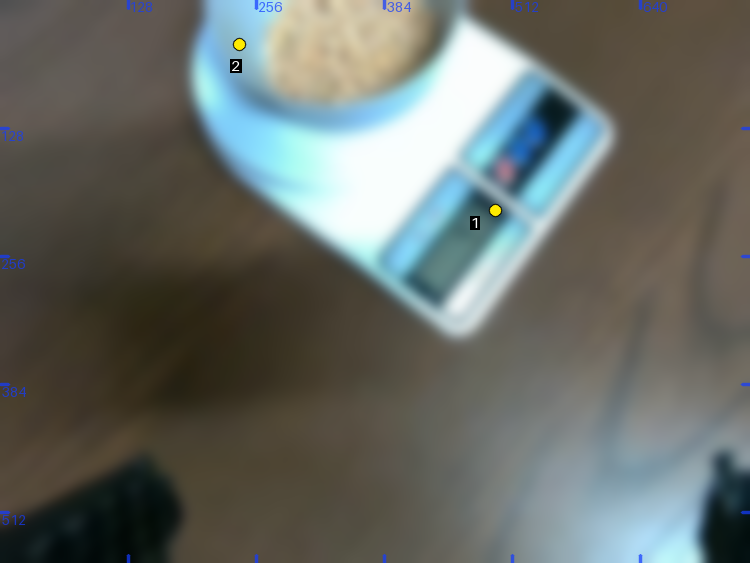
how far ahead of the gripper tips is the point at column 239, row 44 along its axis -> approx. 22.6 centimeters
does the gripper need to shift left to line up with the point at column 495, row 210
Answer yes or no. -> no
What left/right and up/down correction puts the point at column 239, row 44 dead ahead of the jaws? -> left by 9.7 centimeters and up by 6.4 centimeters
